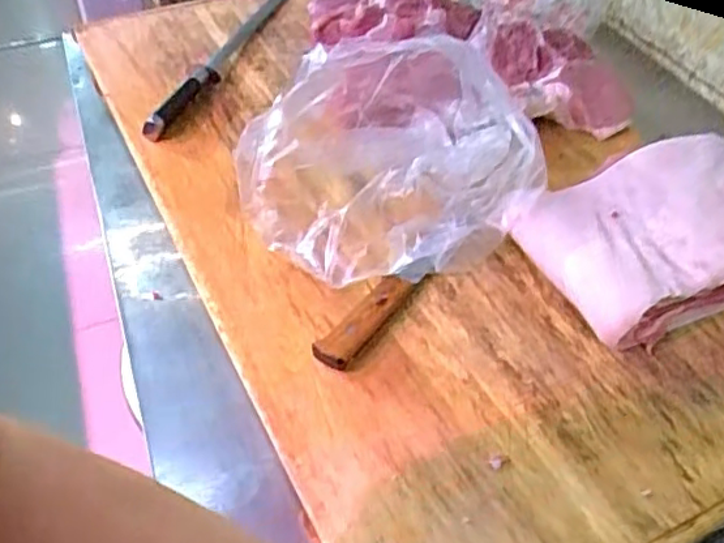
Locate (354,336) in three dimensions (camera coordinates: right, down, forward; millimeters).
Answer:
(-7, 56, 641)

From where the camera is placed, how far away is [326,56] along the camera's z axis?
2.334ft

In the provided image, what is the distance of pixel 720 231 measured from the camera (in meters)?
0.63

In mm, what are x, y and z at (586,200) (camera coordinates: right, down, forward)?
(208, -66, 687)

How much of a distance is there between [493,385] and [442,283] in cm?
11.7

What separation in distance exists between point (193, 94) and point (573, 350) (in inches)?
22.57

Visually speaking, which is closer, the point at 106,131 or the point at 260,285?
the point at 260,285

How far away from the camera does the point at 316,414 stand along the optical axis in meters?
0.61

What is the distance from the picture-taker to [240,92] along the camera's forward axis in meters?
0.92

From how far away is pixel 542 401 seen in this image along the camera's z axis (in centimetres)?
61.0

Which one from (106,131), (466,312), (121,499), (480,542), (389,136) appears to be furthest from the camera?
(106,131)

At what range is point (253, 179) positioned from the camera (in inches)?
29.85

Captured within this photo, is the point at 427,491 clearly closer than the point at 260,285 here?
Yes

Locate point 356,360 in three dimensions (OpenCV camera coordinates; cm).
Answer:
(-0.4, 7.7, 63.7)

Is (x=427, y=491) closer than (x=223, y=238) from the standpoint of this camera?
Yes

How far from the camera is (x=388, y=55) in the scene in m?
0.75

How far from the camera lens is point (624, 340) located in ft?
2.08

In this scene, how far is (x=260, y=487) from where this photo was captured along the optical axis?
2.024 ft

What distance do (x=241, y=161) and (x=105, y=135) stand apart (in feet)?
1.03

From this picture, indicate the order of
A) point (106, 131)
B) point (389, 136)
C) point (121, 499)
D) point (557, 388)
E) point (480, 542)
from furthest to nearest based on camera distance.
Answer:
point (106, 131), point (389, 136), point (557, 388), point (480, 542), point (121, 499)

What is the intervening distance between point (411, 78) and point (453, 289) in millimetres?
257

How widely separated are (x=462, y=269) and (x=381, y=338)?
113 millimetres

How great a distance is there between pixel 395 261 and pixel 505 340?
0.397 ft
